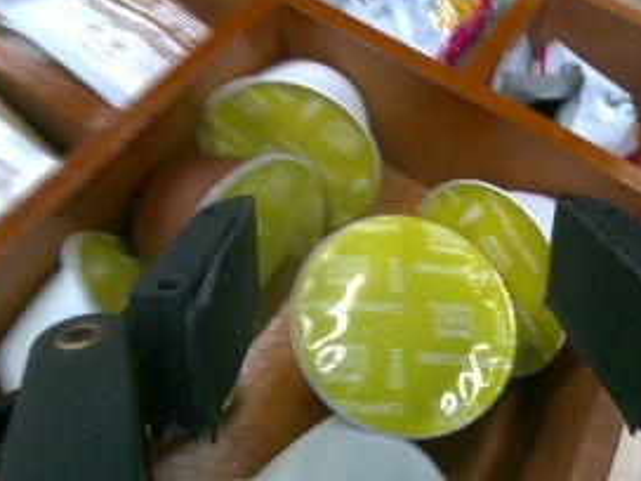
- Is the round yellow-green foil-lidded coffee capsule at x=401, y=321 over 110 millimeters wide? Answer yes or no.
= no
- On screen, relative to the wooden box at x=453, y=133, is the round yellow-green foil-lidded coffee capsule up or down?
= down
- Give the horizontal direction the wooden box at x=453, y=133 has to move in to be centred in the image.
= left
